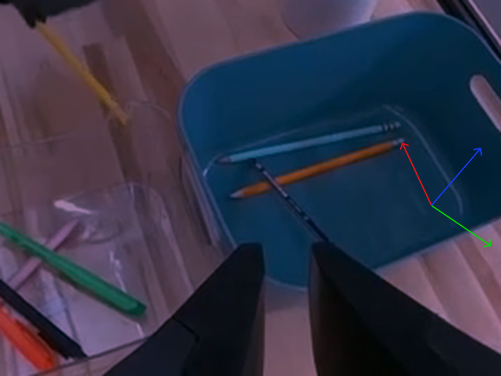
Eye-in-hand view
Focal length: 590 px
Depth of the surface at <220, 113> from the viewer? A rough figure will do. It's 50 cm away.
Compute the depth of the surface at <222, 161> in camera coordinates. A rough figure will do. 54 cm from the camera.
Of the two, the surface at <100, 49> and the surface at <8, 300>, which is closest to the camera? Should be the surface at <8, 300>.
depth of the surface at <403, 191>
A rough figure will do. 56 cm or so.
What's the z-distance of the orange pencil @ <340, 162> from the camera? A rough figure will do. Its depth is about 56 cm.
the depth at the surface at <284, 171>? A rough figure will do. Looks like 55 cm.
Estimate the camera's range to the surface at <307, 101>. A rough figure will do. Approximately 54 cm.
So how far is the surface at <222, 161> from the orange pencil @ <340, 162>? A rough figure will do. approx 11 cm
